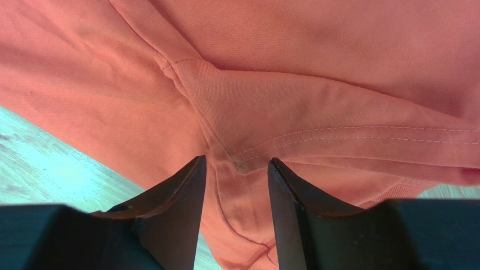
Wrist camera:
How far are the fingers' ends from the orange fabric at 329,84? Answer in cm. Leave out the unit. 7.1
